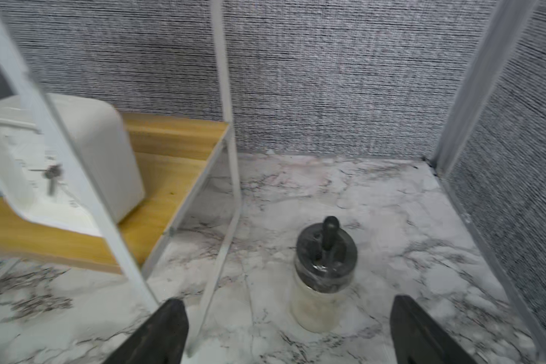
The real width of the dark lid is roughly 0.063m.
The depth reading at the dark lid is 0.248m.
